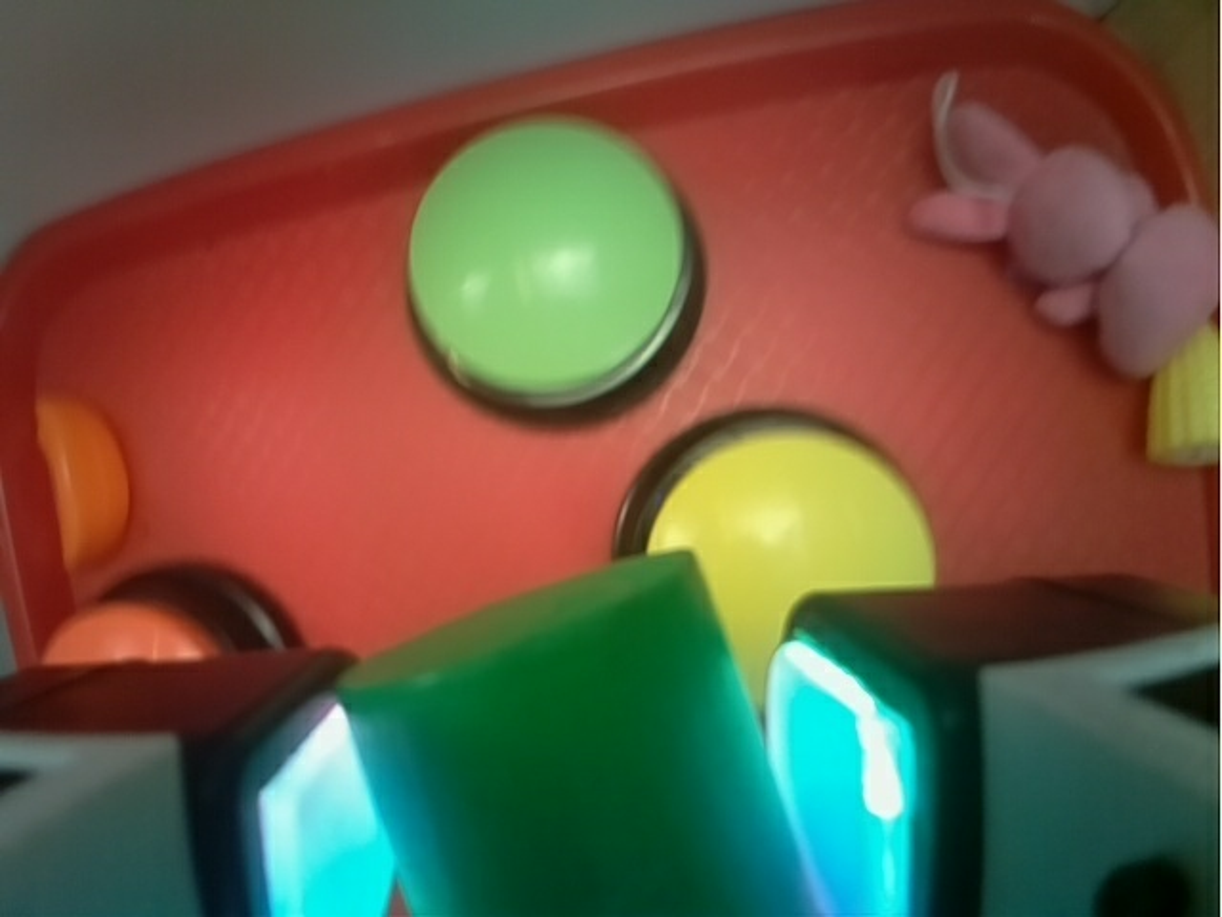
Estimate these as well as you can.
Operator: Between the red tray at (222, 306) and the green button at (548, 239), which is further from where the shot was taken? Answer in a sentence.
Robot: The red tray is more distant.
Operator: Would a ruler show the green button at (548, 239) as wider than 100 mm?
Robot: No
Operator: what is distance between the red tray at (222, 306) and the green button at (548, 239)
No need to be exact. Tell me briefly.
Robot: Roughly 118 mm in a straight line.
